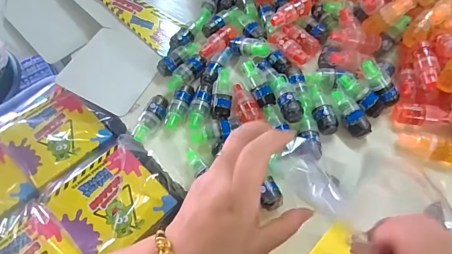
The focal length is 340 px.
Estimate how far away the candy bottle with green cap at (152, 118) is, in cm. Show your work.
Edges: (165, 97), (137, 140)
True size: about 7.8 cm
Size in the image = sqrt((165 - 137)^2 + (140 - 97)^2) = 51 px
Depth = focal length * true size / size in the image = 340 * 7.8 / 51 = 52.0 cm
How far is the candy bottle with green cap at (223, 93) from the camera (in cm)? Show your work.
Edges: (224, 67), (220, 119)
True size: about 7.9 cm
Size in the image = sqrt((224 - 220)^2 + (119 - 67)^2) = 52 px
Depth = focal length * true size / size in the image = 340 * 7.9 / 52 = 51.7 cm
